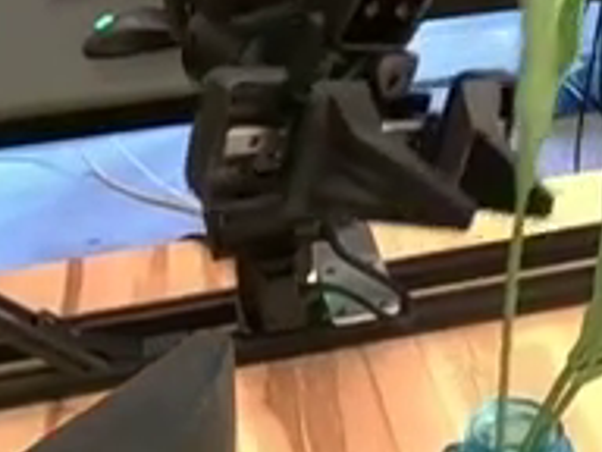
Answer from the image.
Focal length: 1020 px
1. What distance is the surface at <117, 324> from the camera at in cm?
77.1 centimeters
2. Need the camera-distance difference: the surface at <437, 356> minus the taller stem at <537, 108>. [cm]
35.4 centimeters
3. How far back from the lens is the surface at <324, 167> in cm?
43.0 centimeters
